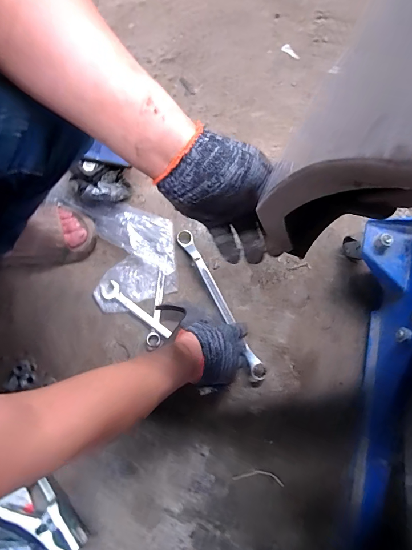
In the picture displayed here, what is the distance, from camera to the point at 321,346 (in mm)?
649

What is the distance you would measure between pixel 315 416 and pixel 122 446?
14.15 inches

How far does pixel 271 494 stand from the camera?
1.890 feet

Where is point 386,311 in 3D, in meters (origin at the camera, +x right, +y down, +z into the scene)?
(0.330, 0.071, 0.632)

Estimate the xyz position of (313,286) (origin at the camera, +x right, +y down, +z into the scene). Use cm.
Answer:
(21.4, 2.8, 68.4)

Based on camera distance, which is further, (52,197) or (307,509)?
(52,197)

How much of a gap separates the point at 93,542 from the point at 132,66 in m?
0.69

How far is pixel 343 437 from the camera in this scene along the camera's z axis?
60.9 cm

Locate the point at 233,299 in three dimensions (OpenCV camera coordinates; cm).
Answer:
(5.0, 5.1, 65.5)

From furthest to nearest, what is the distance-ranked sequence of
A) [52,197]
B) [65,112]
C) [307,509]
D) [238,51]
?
[238,51] → [52,197] → [307,509] → [65,112]

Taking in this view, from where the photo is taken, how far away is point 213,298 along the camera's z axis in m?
0.65

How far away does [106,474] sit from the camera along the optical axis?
560 millimetres

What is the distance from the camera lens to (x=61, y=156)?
36.5 centimetres

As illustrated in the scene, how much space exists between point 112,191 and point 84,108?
38.1 centimetres

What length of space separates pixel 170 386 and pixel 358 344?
0.41 metres

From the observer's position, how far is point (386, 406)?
60.3 centimetres

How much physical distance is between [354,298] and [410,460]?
0.29 metres

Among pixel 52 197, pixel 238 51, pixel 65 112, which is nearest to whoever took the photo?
pixel 65 112

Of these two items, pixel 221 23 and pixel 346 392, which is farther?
pixel 221 23

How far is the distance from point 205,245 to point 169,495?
0.47m

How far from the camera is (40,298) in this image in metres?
0.64

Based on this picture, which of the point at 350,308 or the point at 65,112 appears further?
the point at 350,308

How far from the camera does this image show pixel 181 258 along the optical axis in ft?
2.20
